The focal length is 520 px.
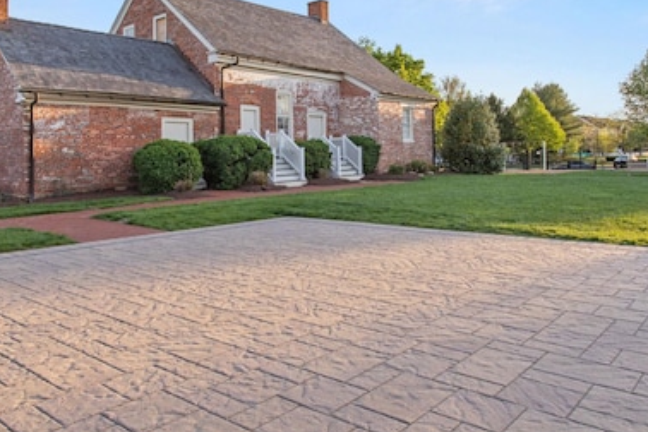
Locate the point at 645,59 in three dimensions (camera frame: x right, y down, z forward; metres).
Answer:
(15.56, -7.65, 25.16)

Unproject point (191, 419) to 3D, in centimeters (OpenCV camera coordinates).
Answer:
(-69, 104, 269)

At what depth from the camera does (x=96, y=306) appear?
4.82 metres

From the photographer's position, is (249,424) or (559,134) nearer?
(249,424)

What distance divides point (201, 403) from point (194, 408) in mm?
67

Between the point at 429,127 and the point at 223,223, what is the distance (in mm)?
18957

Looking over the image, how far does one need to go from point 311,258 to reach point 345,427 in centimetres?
436

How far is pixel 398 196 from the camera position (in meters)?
14.5

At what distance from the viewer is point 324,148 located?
20.8m

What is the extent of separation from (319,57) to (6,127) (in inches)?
538

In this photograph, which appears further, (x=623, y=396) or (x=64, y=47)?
(x=64, y=47)

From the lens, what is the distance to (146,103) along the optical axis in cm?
1699

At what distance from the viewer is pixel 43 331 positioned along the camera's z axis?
13.5 feet

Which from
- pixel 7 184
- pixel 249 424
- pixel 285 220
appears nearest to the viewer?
pixel 249 424

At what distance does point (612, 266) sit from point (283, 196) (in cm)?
991

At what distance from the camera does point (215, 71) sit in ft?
63.4

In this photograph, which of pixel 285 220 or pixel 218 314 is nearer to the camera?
pixel 218 314

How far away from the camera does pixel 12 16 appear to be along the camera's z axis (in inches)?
685

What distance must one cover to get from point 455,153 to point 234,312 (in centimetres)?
2462

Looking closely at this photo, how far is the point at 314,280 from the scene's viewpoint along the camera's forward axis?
18.7ft

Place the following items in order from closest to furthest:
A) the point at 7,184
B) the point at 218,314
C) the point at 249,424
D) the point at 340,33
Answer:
1. the point at 249,424
2. the point at 218,314
3. the point at 7,184
4. the point at 340,33

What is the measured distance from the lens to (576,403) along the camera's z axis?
113 inches

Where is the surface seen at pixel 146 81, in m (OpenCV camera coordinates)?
(-6.17, -4.68, 17.48)
